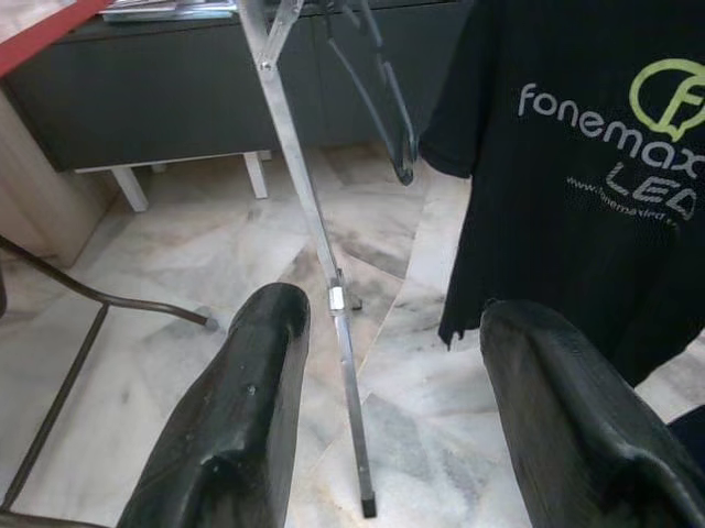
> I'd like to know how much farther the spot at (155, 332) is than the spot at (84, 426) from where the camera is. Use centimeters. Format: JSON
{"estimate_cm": 16.4}
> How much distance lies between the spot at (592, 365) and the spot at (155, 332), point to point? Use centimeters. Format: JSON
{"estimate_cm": 113.3}
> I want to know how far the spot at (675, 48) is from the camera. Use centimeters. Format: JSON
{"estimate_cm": 39.1}
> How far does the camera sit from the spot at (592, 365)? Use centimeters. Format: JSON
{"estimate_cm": 6.9}
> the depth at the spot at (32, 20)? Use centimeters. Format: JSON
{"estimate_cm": 41.8}
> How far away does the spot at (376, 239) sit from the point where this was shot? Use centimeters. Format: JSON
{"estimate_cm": 125.5}
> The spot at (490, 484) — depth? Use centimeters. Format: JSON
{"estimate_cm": 79.5}
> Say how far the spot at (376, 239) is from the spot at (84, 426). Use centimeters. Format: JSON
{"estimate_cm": 81.2}
